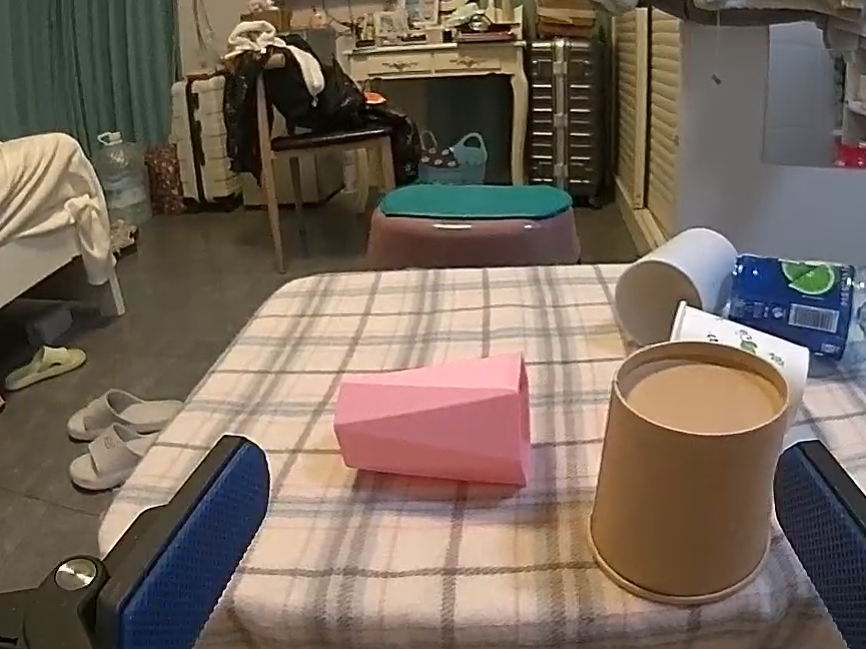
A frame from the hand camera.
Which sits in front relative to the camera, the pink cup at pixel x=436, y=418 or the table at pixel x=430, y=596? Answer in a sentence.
Weighing the pink cup at pixel x=436, y=418 against the table at pixel x=430, y=596 for camera distance, the nearer is the table.
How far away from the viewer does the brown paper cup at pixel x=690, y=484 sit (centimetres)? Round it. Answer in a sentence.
The estimated depth of the brown paper cup at pixel x=690, y=484 from the camera is 22 cm.
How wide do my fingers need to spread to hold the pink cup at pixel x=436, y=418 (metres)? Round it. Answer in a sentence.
From the image, the width of the pink cup at pixel x=436, y=418 is estimated at 0.06 m.
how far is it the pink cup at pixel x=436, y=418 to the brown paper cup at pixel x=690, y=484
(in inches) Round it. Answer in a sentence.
The estimated distance from the brown paper cup at pixel x=690, y=484 to the pink cup at pixel x=436, y=418 is 5 in.
